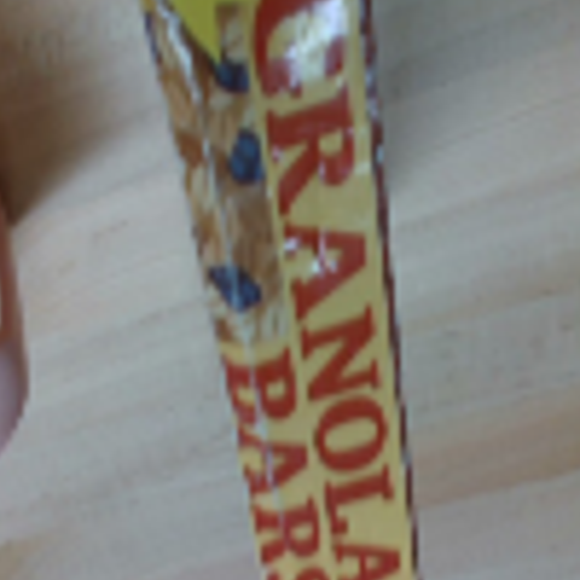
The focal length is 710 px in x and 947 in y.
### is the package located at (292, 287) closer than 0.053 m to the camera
no

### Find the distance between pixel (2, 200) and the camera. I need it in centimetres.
Roughly 25.8 cm.

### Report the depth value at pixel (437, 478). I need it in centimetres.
Depth: 31.0 cm.

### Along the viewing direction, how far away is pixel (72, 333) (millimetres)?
280 mm or so.

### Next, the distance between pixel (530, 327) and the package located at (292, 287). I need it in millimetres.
That's roughly 178 mm.

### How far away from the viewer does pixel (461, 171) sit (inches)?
Its depth is about 10.0 in.

